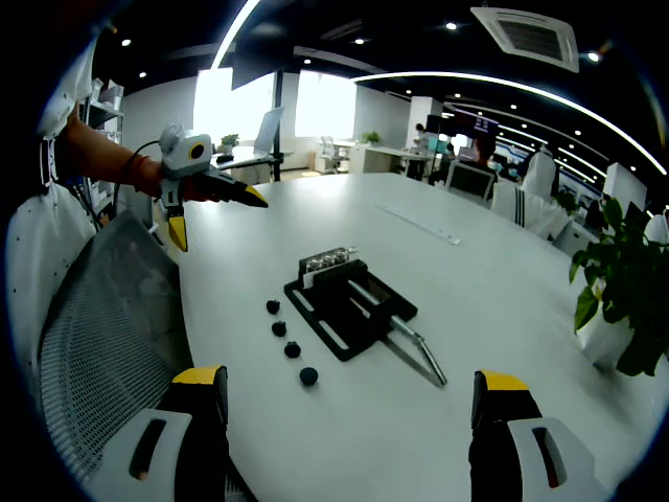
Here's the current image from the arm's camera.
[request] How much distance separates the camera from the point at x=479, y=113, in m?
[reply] 4.349 metres
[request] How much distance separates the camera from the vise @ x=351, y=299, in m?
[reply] 0.295 metres
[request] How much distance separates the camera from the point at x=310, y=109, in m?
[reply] 4.159 metres
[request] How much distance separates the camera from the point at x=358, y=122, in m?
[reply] 4.920 metres
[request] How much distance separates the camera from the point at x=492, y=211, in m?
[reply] 0.920 metres
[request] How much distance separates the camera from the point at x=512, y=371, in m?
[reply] 0.217 metres
